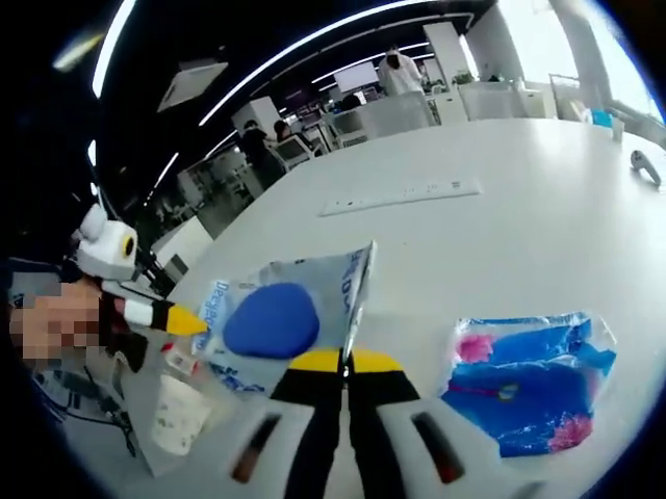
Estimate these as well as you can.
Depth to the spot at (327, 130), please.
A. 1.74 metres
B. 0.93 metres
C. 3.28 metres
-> C
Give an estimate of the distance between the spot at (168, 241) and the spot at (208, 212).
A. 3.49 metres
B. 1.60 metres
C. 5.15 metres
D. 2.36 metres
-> A
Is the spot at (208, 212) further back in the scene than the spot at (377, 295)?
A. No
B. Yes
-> B
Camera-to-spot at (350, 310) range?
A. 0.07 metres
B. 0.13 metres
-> B
